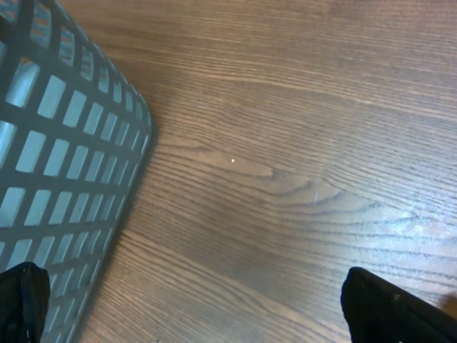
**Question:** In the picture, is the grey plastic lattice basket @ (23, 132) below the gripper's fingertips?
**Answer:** no

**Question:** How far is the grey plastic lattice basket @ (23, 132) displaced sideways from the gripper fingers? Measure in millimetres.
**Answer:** 98 mm to the left

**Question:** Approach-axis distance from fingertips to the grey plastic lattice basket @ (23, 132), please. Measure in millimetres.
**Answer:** about 100 mm

